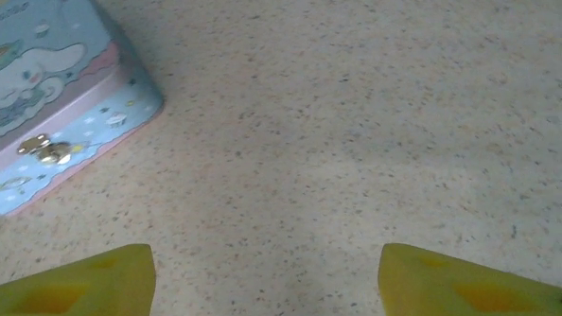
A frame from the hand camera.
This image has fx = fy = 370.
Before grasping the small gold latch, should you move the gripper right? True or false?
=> False.
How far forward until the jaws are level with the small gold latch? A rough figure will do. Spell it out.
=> Seventeen centimetres.
